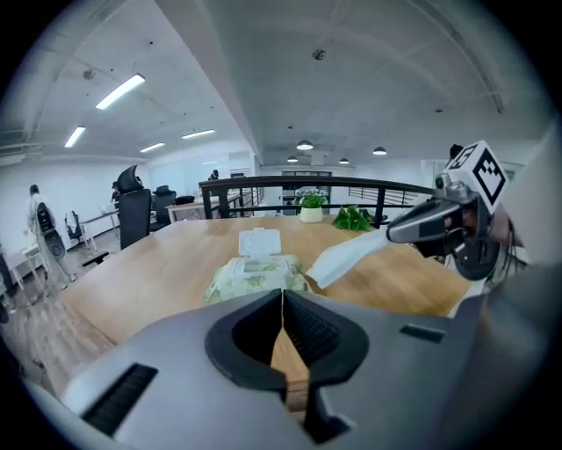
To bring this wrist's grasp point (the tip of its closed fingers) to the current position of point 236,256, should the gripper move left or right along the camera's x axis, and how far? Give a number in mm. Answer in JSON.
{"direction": "left", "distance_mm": 144}

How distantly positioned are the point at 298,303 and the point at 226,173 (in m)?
5.730

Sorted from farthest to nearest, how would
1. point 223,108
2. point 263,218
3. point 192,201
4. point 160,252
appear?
point 223,108 → point 192,201 → point 263,218 → point 160,252

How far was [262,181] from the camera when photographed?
936 millimetres

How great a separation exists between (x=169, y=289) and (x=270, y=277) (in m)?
0.250

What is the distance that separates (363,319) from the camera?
5.2 centimetres

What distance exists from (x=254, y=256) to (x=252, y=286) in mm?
85

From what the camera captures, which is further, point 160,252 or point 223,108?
point 223,108

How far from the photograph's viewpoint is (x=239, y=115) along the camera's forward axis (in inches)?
72.04

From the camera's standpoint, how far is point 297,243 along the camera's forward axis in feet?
1.540

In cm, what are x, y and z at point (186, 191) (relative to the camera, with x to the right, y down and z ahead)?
(-377.4, -134.1, 461.3)

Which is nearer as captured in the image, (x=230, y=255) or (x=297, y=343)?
(x=297, y=343)

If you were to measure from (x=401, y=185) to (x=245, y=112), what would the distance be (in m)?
2.525

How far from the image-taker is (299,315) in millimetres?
80

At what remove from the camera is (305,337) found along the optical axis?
2.85 inches

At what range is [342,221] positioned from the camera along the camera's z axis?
24.44 inches

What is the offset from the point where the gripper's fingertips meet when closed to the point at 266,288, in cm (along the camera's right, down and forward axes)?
(-2.9, 4.5, 7.9)

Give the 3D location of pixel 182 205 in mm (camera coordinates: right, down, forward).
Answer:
(-1485, -291, 1731)

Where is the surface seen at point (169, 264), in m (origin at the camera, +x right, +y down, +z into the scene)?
(-0.340, 0.124, 0.326)

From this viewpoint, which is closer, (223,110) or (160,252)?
(160,252)

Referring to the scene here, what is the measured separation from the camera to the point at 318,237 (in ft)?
1.695

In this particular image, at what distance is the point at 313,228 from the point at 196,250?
499mm

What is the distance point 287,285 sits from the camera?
7.60 inches

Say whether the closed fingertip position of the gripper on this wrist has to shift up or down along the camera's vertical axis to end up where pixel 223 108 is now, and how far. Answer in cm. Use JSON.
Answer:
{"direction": "up", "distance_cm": 361.3}

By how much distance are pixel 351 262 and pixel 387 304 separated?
155 mm

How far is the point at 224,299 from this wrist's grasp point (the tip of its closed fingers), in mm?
130

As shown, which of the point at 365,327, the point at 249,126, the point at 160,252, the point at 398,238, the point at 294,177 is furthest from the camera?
the point at 249,126
